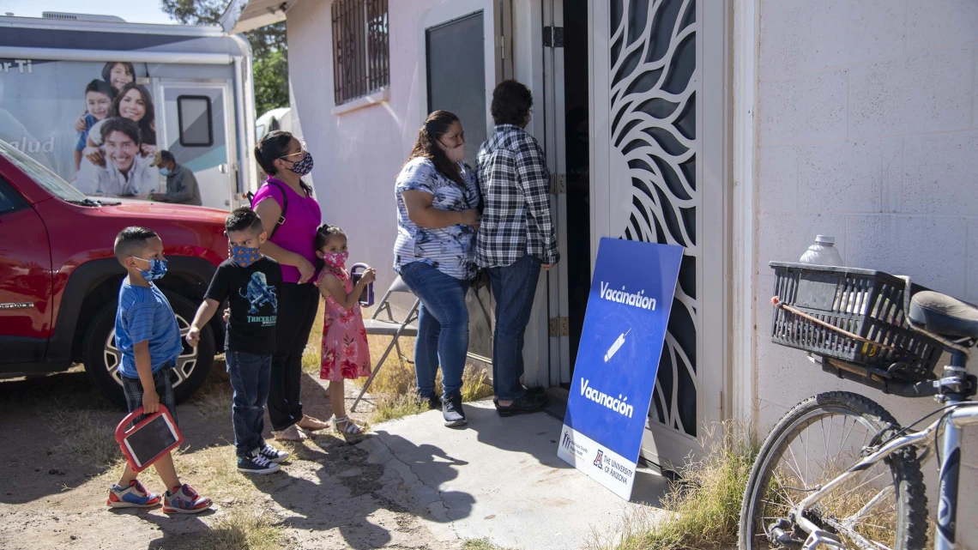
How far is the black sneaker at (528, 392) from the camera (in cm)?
524.8
